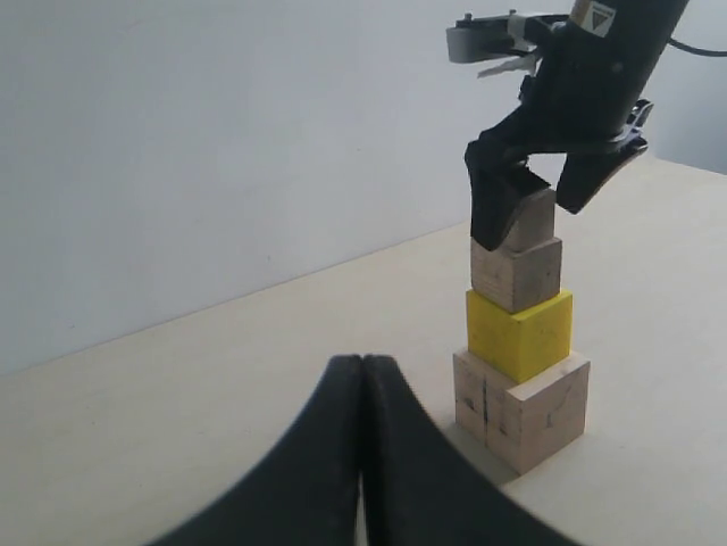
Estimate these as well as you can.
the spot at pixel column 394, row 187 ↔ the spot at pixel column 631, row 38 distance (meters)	0.52
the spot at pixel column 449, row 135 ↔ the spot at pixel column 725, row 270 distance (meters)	0.40
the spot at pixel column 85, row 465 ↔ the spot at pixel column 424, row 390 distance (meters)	0.33
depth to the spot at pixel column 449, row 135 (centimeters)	84
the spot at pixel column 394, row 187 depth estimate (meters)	0.83
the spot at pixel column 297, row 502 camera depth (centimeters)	7
